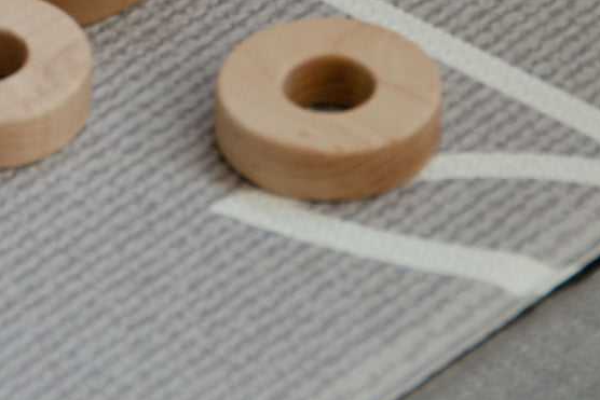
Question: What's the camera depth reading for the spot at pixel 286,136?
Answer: 0.974m

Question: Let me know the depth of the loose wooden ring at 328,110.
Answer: 1.034m

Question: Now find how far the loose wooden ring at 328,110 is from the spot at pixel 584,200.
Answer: 0.104m

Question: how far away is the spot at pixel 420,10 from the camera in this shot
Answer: 1.065m

